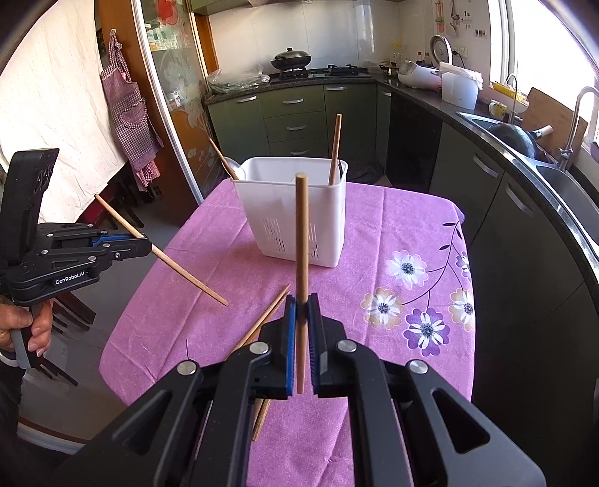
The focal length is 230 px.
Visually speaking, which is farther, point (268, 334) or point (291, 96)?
point (291, 96)

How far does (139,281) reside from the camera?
1.324 metres

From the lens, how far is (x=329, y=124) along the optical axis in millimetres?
1572

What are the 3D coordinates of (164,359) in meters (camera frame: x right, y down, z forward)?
(-0.204, 0.172, 0.281)

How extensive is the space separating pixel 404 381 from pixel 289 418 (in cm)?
22.6

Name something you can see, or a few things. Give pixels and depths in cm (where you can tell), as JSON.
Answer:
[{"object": "white slotted utensil holder", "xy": [271, 209], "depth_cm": 29.6}, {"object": "wooden chopstick", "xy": [179, 268]}, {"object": "spoon", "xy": [234, 167], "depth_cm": 28.5}]

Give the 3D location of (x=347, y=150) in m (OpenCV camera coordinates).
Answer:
(0.407, -0.798, 1.747)

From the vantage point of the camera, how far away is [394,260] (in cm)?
35.2

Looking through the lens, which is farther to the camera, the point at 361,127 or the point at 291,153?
the point at 291,153

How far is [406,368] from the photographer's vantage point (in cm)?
6.7

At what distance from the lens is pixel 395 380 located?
0.220 ft

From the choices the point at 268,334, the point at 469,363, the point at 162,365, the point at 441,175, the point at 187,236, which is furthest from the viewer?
the point at 441,175

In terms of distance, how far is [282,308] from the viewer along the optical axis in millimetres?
323

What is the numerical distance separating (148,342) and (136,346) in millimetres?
30

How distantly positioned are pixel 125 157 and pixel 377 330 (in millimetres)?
1501

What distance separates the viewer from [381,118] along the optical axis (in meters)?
1.421

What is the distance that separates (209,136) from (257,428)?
1.802 metres

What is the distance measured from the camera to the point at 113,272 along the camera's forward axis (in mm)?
1424
